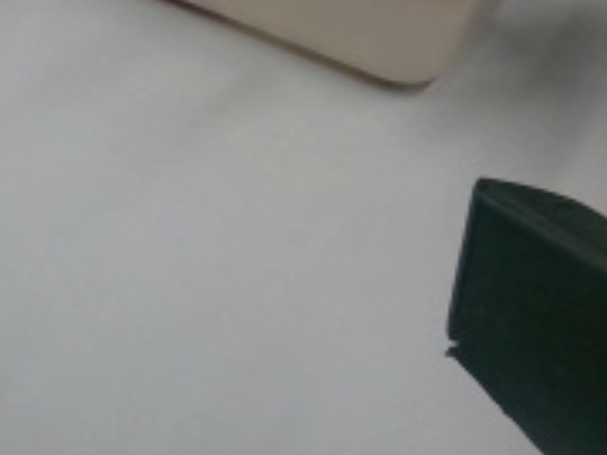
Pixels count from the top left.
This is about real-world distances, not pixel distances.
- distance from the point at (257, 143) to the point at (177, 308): 4.0 in
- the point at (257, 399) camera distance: 8.2 in
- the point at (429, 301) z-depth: 10.1 in
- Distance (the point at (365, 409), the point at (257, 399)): 1.2 in
